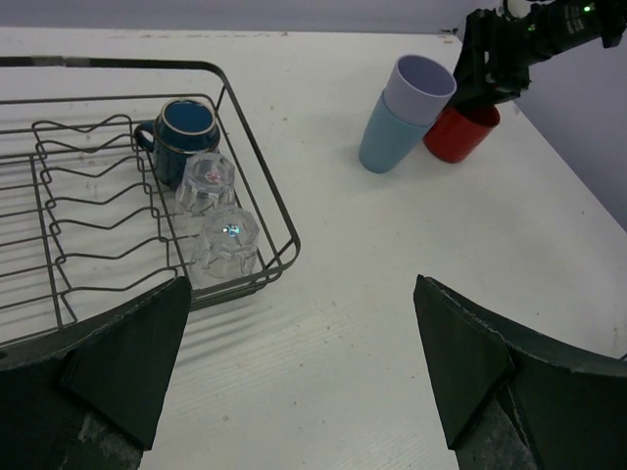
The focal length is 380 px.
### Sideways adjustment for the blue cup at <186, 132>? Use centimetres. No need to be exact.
Approximately 11 centimetres to the left.

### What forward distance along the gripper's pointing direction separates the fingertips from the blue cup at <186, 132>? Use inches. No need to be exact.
That'd be 9 inches.

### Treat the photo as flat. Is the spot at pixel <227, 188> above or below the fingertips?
The spot at pixel <227, 188> appears above the fingertips in the photo.

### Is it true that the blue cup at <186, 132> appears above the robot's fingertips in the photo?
Yes.

